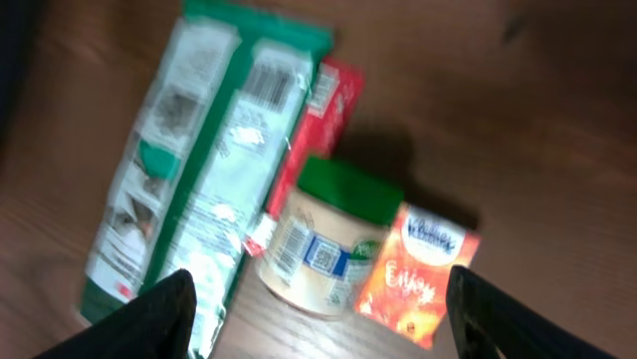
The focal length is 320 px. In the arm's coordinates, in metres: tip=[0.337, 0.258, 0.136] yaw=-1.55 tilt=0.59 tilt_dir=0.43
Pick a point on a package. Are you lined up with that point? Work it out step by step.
Package: at (430, 244)
Where the gripper would land: (356, 259)
Offset right in the picture ≈ 0.041 m
Offset up in the picture ≈ 0.006 m
Picture right, in the arm's axes = (cos(yaw), sin(yaw)) = (cos(-1.55), sin(-1.55)) = (0.021, -1.000)
Picture up, in the arm's axes = (-sin(yaw), cos(yaw)) = (1.000, 0.021)
Move = offset right * picture right + offset up * picture up = 0.041 * (0.021, -1.000) + 0.006 * (1.000, 0.021) = (0.007, -0.041) m
Goal = tip + move = (0.337, 0.258) + (0.007, -0.041) = (0.344, 0.217) m
Length of the move = sqrt(0.007^2 + (-0.041)^2) = 0.042 m
Lined up (within 0.02 m)? 0.042 >= 0.02, so no
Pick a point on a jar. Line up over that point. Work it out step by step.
Jar: at (315, 265)
Where the gripper would land: (356, 259)
Offset right in the picture ≈ -0.021 m
Offset up in the picture ≈ -0.004 m
Picture right, in the arm's axes = (cos(yaw), sin(yaw)) = (cos(-1.55), sin(-1.55)) = (0.021, -1.000)
Picture up, in the arm's axes = (-sin(yaw), cos(yaw)) = (1.000, 0.021)
Move = offset right * picture right + offset up * picture up = -0.021 * (0.021, -1.000) + (-0.004) * (1.000, 0.021) = (-0.004, 0.021) m
Goal = tip + move = (0.337, 0.258) + (-0.004, 0.021) = (0.333, 0.279) m
Length of the move = sqrt((-0.004)^2 + 0.021^2) = 0.021 m
Lined up before the move (within 0.02 m)? 0.021 >= 0.02, so no
